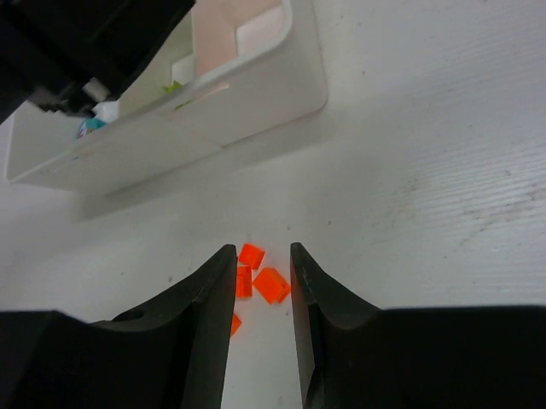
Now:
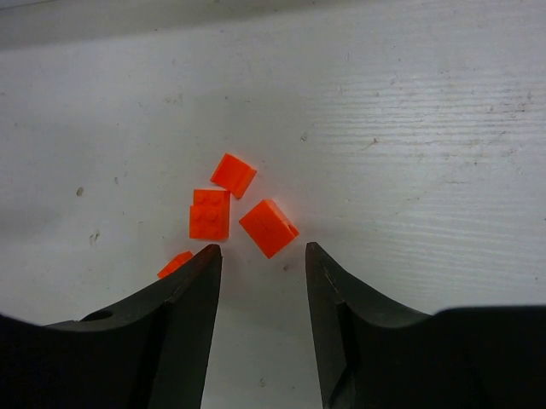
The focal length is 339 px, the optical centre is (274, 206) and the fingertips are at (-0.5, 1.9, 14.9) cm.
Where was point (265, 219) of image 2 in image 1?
[266, 279]
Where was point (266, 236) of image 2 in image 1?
[267, 290]
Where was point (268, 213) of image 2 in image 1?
[268, 275]
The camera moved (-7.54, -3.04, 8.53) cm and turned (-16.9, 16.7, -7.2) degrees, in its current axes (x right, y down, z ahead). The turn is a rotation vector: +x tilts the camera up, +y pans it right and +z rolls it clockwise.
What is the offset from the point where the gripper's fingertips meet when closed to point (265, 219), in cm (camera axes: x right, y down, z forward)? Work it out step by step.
In image 1: (266, 279)
Lens distortion: small
Without the rotation = (266, 279) rotated by (16.9, -16.7, 7.2) degrees = (161, 170)
Shift in x = 161 - 265 = -104 px
Pixels from centre = 161 - 274 = -113 px
Depth = (focal length · move right - pixels from centre · move ahead) / shift = (339 · (-7.54) - (-113) · 8.53) / (-104) = (-2556.06 - (-963.89)) / (-104) = -1592.17 / (-104) = 15.3 cm
Right of the camera = (x - centre x) · depth / focal length = (265 - 274) · 15.3 / 339 = -0.4 cm
Down from the camera = (y - centre y) · depth / focal length = (219 - 206) · 15.3 / 339 = 0.6 cm
From the fingertips = (right, down, depth) - fingertips = (-0.4, 0.6, 15.3) - (-0.5, 1.9, 14.9) = (0.1, -1.3, 0.4) cm
Would closing now pinch that exact spot? maybe
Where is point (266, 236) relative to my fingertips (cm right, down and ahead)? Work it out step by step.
In image 1: (267, 290)
Lens distortion: small
Without the rotation = (267, 290) rotated by (16.9, -16.7, 7.2) degrees = (161, 182)
Shift in x = 161 - 266 = -105 px
Pixels from centre = 161 - 274 = -113 px
Depth = (focal length · move right - pixels from centre · move ahead) / shift = (339 · (-7.54) - (-113) · 8.53) / (-105) = (-2556.06 - (-963.89)) / (-105) = -1592.17 / (-105) = 15.2 cm
Right of the camera = (x - centre x) · depth / focal length = (266 - 274) · 15.2 / 339 = -0.4 cm
Down from the camera = (y - centre y) · depth / focal length = (236 - 206) · 15.2 / 339 = 1.3 cm
From the fingertips = (right, down, depth) - fingertips = (-0.4, 1.3, 15.2) - (-0.5, 1.9, 14.9) = (0.1, -0.6, 0.3) cm
Would closing now pinch that exact spot? maybe
